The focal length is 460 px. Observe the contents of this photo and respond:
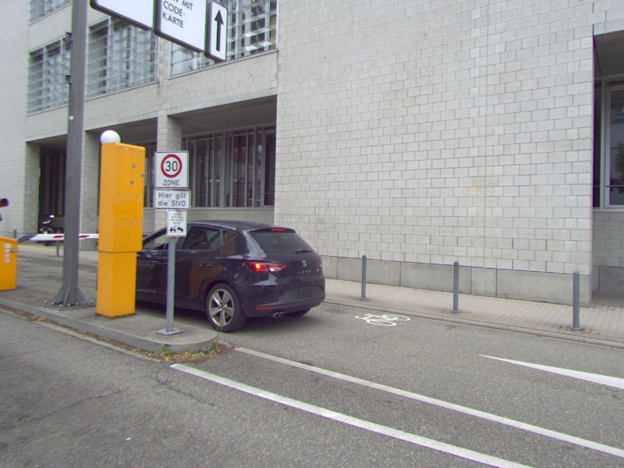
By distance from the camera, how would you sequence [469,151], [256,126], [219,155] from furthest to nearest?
[219,155] → [256,126] → [469,151]

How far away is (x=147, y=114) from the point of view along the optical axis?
16.0 meters

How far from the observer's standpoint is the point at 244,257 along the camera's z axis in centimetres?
593

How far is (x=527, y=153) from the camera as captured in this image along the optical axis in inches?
349

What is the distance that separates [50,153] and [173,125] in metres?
13.9

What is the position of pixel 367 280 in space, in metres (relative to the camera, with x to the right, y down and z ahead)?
(1.31, 1.04, 10.91)

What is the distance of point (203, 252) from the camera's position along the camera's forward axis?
6471 millimetres

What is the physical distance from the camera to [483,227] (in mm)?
9368

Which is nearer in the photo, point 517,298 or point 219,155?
point 517,298

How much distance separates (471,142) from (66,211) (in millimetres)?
7580

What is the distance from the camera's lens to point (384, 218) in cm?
1067

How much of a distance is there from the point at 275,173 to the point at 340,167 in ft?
6.70

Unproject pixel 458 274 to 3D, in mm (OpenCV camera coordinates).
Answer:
(2474, 651, 7775)

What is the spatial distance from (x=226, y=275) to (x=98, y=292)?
1767 millimetres

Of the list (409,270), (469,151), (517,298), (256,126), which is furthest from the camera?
(256,126)

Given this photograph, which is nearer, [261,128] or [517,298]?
[517,298]

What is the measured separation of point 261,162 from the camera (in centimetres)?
1692

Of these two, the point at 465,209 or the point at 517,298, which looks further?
the point at 465,209

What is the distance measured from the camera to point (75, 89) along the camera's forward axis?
21.5 feet

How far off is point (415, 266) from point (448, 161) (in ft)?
7.57

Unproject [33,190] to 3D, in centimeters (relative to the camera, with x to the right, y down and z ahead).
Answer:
(-1651, -251, 2711)

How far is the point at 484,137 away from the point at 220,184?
11419mm

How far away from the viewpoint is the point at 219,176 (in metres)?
18.2
